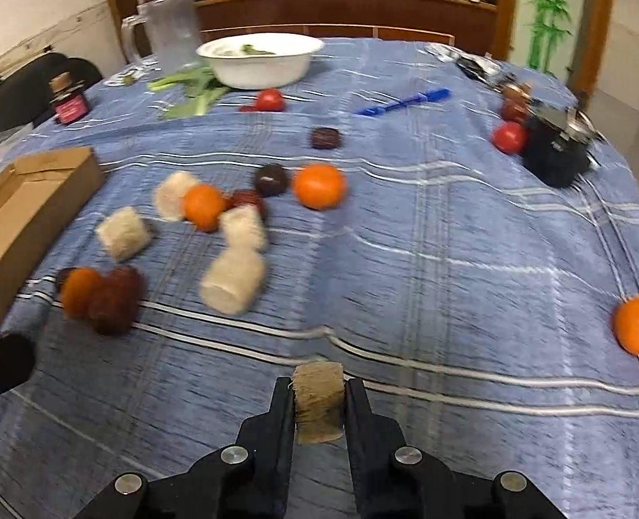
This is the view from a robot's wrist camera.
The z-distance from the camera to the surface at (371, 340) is 16.6 cm.
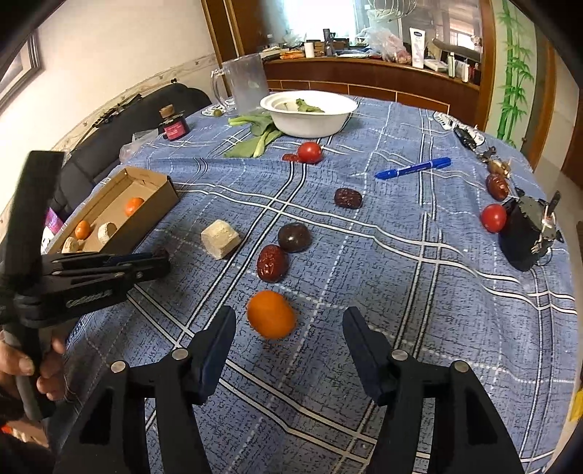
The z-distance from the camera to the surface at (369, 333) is 8.6 cm.
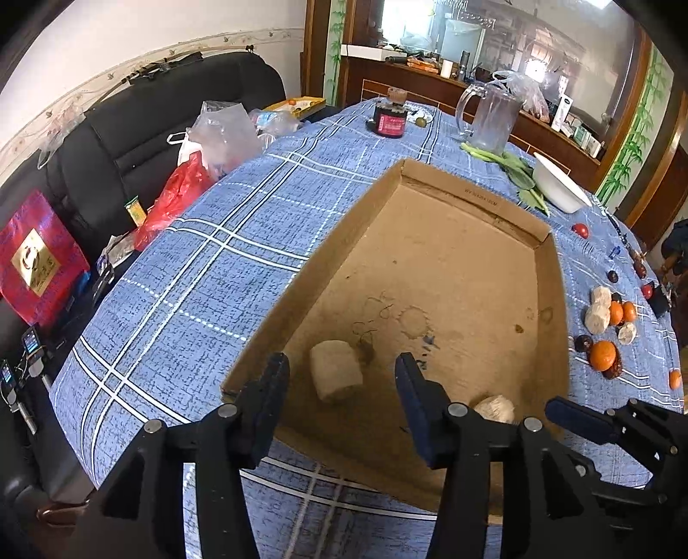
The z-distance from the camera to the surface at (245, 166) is 29.3 cm.
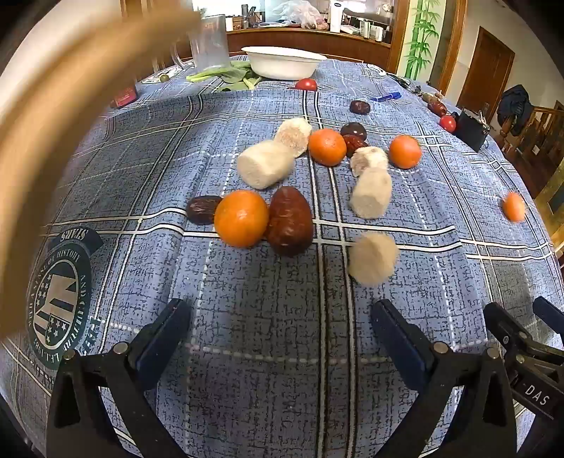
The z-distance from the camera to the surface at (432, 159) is 19.5 cm.
